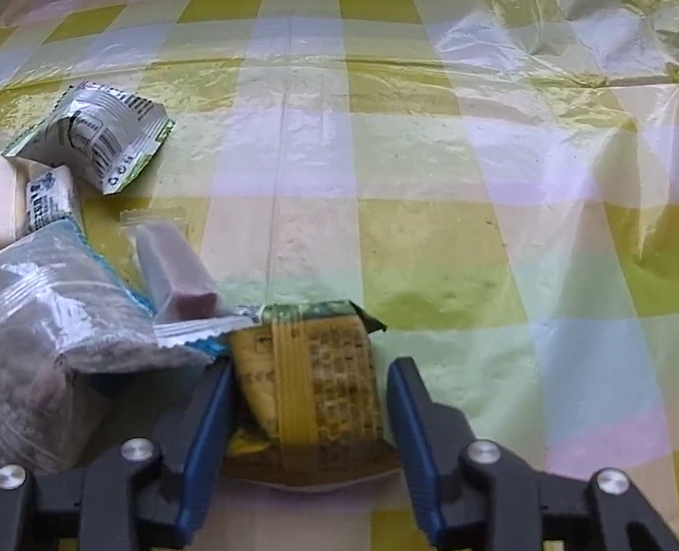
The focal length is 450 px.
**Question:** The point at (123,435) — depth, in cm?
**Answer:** 11.3 cm

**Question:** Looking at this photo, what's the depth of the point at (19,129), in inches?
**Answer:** 7.3 in

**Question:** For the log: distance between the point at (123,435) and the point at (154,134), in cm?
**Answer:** 12.8 cm

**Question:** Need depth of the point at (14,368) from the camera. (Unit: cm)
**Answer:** 7.9 cm

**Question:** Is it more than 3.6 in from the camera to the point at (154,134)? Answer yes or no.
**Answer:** Yes

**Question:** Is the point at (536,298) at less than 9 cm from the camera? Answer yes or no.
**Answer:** No

